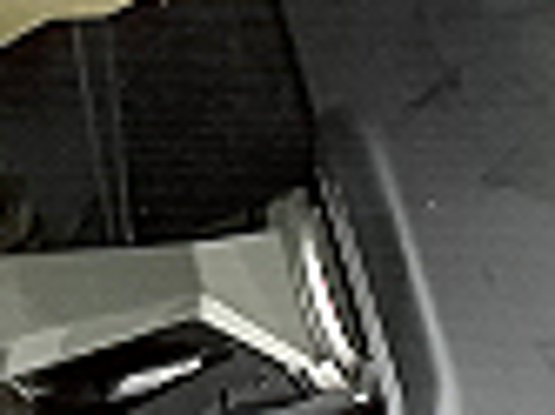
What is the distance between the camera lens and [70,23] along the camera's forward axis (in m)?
0.533

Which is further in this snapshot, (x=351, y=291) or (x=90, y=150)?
(x=90, y=150)

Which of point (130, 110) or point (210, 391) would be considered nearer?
point (210, 391)

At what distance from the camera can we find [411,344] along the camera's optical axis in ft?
1.247

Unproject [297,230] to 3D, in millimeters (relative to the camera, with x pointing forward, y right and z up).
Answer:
(334, 11, -13)

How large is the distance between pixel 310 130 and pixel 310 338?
166mm

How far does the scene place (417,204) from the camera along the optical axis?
0.393m

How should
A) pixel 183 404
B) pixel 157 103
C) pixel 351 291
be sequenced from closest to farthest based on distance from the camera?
pixel 183 404 → pixel 351 291 → pixel 157 103

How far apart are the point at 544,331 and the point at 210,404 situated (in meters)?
0.215

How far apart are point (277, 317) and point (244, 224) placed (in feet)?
0.229

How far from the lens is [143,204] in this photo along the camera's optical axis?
0.484m

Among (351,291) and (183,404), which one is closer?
(183,404)

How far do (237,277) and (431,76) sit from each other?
211 mm

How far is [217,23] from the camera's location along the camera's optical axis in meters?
0.481

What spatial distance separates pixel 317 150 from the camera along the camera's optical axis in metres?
0.393

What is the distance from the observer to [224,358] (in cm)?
28.1

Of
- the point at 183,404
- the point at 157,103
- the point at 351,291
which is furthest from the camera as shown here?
the point at 157,103

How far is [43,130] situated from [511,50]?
1.263 feet

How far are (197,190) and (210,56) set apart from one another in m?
0.109

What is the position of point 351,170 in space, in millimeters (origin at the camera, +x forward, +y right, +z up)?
(411, 50, 25)

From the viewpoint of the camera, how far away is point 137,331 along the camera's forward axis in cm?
21.3

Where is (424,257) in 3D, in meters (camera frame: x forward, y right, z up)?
(0.386, 0.094, -0.032)

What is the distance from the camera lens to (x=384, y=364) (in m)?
0.362
